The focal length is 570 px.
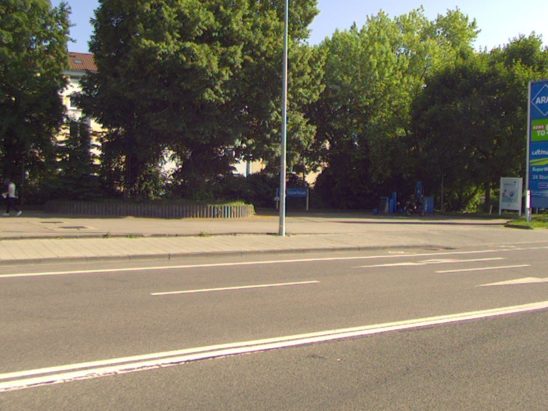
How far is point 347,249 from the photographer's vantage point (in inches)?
596

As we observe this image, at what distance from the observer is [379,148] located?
42362 millimetres

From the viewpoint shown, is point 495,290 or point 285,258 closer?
point 495,290

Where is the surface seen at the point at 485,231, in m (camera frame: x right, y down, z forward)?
(7.70, 0.90, 21.82)

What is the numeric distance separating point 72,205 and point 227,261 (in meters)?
19.5

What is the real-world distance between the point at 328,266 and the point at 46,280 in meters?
5.22

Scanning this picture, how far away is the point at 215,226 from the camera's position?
19.2 m

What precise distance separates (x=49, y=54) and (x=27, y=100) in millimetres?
6182

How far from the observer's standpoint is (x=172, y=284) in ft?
28.0

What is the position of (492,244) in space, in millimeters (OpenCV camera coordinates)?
(6314, 1087, 17337)

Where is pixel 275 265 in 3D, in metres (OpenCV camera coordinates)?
(0.01, 1.10, 11.14)

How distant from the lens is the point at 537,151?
1166 inches

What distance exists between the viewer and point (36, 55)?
35.5 m

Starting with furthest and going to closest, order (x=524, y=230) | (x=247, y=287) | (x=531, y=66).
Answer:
(x=531, y=66) → (x=524, y=230) → (x=247, y=287)

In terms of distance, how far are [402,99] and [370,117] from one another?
7.57 meters

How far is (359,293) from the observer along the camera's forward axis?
26.5 feet

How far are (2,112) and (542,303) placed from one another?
1287 inches

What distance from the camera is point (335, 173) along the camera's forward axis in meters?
44.9

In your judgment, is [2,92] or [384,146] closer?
[2,92]

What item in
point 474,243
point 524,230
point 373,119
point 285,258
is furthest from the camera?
point 373,119

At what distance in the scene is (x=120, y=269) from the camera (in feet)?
32.4

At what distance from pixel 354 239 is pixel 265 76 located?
1238 cm

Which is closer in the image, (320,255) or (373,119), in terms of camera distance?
(320,255)
